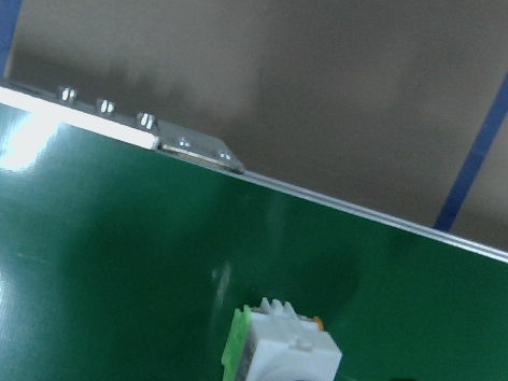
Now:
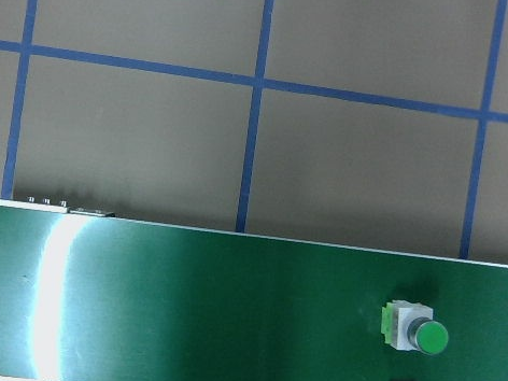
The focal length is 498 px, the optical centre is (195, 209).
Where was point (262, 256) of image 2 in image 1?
out of view
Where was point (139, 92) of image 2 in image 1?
out of view
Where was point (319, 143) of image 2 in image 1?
out of view
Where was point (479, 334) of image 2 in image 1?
out of view
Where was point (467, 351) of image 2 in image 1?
out of view
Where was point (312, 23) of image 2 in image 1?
out of view
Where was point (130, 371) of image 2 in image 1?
out of view
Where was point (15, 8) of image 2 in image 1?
out of view
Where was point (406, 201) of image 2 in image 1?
out of view
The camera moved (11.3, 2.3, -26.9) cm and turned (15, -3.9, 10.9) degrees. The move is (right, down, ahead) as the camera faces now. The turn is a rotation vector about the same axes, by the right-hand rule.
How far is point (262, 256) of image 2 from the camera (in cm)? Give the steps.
In image 1: out of view, so can't triangulate
Estimated depth ≈ 45.1 cm
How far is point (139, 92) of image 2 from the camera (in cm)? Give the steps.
In image 1: out of view, so can't triangulate
Estimated depth ≈ 51.8 cm
